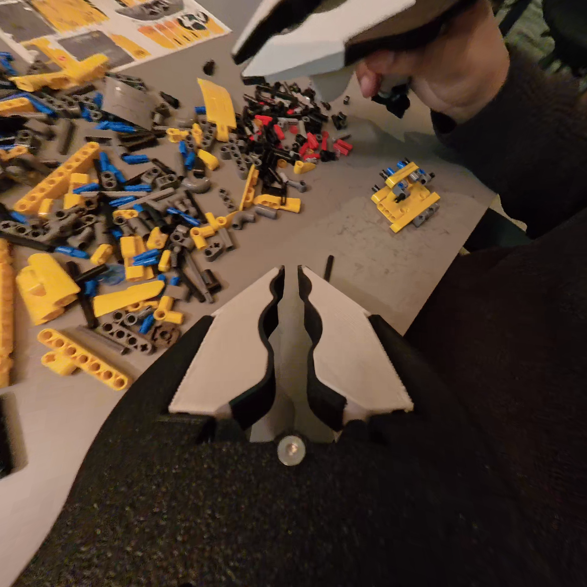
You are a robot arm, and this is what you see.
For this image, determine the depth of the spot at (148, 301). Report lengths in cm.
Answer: Roughly 15.7 cm.
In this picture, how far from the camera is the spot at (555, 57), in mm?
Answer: Roughly 1389 mm.
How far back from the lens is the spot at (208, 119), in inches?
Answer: Roughly 8.1 in.
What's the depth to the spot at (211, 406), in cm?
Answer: Roughly 6.4 cm.
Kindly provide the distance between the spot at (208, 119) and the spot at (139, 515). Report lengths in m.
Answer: Roughly 0.251 m.
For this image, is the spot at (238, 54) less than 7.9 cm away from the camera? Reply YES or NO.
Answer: NO.
